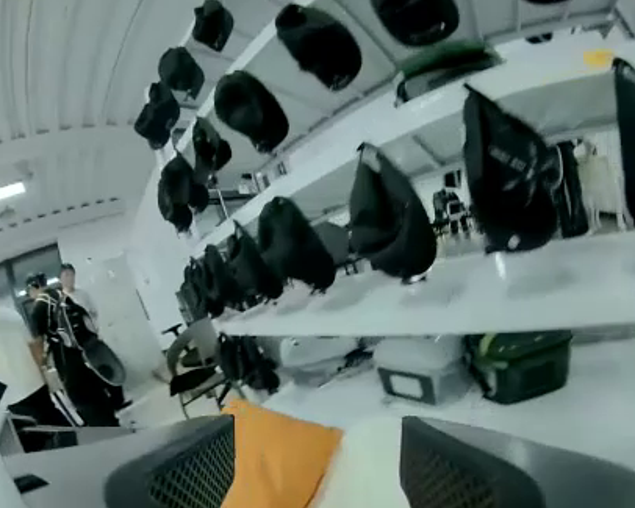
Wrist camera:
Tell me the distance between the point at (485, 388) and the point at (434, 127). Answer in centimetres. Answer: 77.8 centimetres.
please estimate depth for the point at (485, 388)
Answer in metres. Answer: 0.604 metres.
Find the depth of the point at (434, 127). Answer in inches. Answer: 14.9 inches.
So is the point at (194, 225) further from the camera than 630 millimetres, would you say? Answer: Yes.
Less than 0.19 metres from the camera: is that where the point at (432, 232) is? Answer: No.
